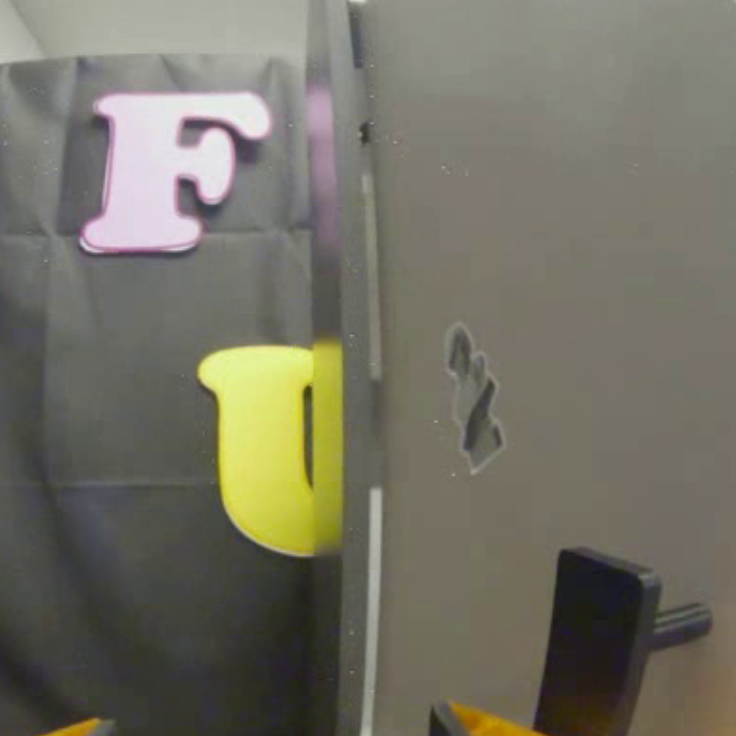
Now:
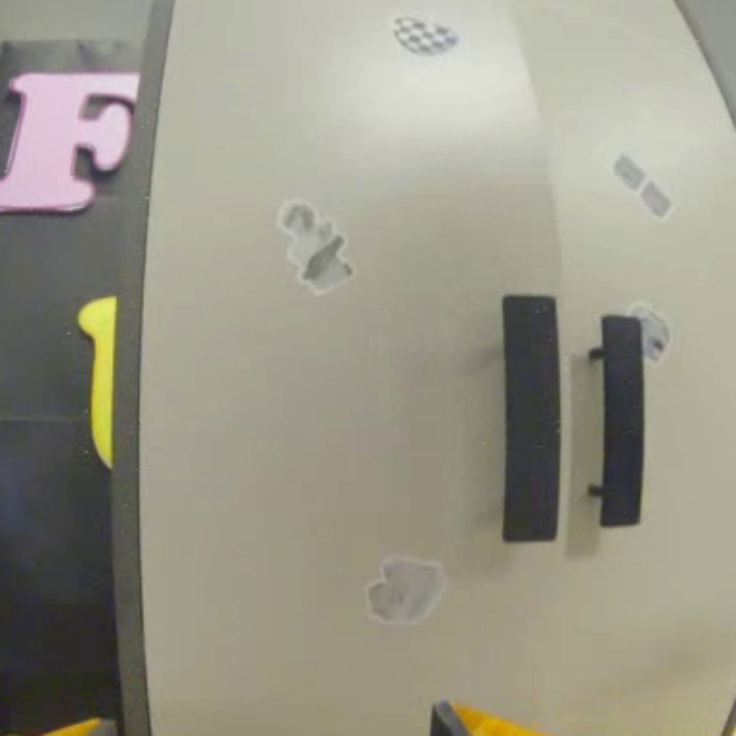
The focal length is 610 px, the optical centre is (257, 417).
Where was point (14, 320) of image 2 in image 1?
[128, 374]
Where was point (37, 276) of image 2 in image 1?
[148, 325]
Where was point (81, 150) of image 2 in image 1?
[182, 181]
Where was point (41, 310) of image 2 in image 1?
[157, 363]
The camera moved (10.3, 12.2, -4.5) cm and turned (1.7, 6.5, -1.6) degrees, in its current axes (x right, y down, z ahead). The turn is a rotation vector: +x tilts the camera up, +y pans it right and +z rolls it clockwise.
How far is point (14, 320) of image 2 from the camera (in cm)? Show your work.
Same point in image 1: (128, 374)
Lens distortion: too large to triangulate
Estimated depth ≈ 88.7 cm
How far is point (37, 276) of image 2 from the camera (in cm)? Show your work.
Same point in image 1: (148, 325)
Lens distortion: too large to triangulate
Estimated depth ≈ 90.7 cm
